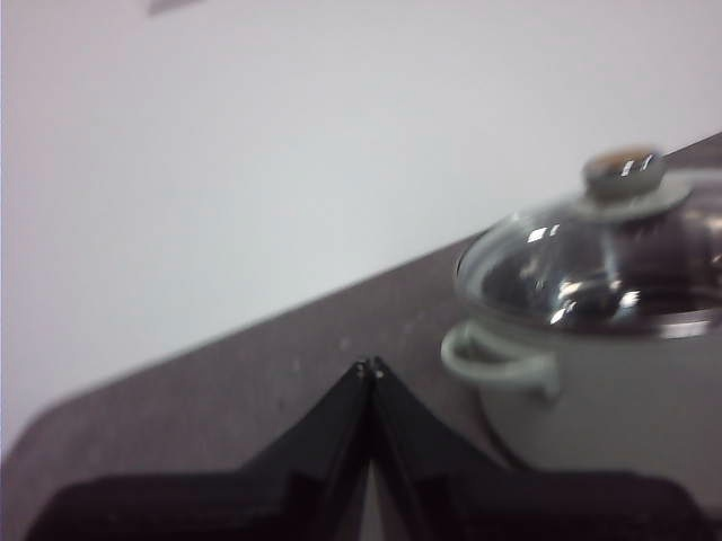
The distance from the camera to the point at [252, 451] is 50 cm.
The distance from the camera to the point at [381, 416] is 10 cm.
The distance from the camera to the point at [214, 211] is 77 cm.
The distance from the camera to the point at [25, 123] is 68 cm.
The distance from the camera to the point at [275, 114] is 76 cm.
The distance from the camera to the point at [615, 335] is 25 cm.
